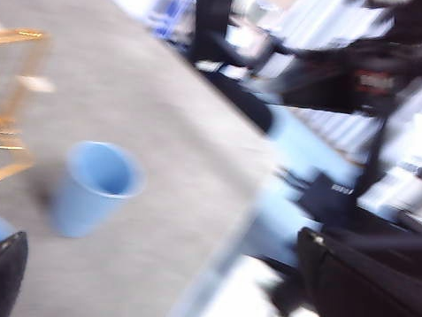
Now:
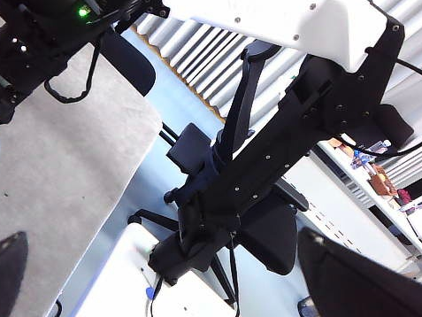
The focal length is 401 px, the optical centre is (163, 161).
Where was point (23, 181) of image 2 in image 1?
[150, 209]
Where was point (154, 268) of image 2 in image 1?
[276, 305]
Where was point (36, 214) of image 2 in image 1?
[161, 239]
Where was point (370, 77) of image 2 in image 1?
out of view
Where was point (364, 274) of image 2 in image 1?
on the gripper
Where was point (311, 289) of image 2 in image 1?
on the gripper
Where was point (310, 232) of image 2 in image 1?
on the gripper
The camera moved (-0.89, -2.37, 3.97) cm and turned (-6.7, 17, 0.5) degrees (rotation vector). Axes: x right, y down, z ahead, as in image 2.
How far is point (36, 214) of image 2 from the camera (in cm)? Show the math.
Same point in image 1: (161, 239)
Lens distortion: small
Corrected for the turn = (161, 239) rotated by (6.7, -17, -0.5) degrees = (40, 194)
Disparity in y = 194 - 214 = -20 px
Pixels from centre = 194 - 161 = 33 px
Depth = (focal length * move down - pixels from centre * move ahead) / disparity = (401 * (-2.37) - 33 * 3.97) / (-20) = (-950.37 - 131.01) / (-20) = -1081.38 / (-20) = 54.1 cm
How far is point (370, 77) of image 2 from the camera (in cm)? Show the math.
Same point in image 1: out of view, so can't triangulate
Depth by eye ≈ 41.0 cm
